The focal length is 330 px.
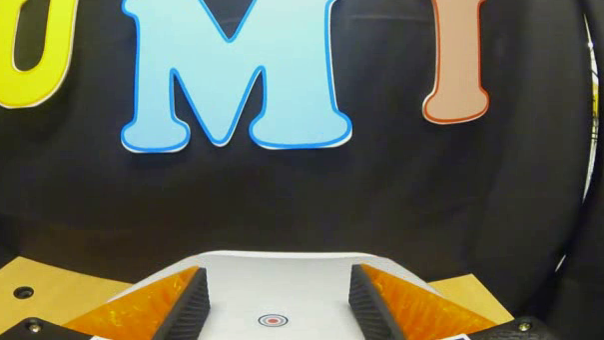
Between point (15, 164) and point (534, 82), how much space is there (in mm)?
1074

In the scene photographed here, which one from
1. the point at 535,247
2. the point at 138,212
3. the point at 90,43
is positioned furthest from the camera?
the point at 535,247

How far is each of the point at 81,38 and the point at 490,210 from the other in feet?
2.87

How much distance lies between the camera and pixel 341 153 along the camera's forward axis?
485 mm

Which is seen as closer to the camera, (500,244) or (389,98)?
(389,98)

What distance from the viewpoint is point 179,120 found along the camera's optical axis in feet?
1.43

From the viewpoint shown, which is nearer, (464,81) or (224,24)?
(224,24)

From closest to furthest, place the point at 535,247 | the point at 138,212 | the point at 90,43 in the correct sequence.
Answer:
the point at 90,43
the point at 138,212
the point at 535,247

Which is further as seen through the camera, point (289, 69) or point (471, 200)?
point (471, 200)

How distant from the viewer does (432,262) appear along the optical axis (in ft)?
2.02

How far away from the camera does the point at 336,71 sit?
0.43 m

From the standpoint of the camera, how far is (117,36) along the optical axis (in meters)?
0.40

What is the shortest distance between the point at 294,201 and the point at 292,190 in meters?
0.02

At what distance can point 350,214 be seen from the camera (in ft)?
1.75

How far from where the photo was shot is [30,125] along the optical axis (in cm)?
42.7

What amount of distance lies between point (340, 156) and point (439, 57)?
249mm

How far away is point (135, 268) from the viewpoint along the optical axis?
0.55 m

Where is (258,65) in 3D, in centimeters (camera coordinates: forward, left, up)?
(41.7, 6.1, 16.6)

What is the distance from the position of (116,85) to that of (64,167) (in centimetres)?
21.1

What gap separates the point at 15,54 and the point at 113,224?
0.43 meters

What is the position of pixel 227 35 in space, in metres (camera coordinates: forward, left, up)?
(0.406, 0.107, 0.219)

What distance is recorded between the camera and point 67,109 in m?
0.43

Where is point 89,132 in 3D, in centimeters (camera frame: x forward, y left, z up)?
(44.3, 36.0, 6.3)
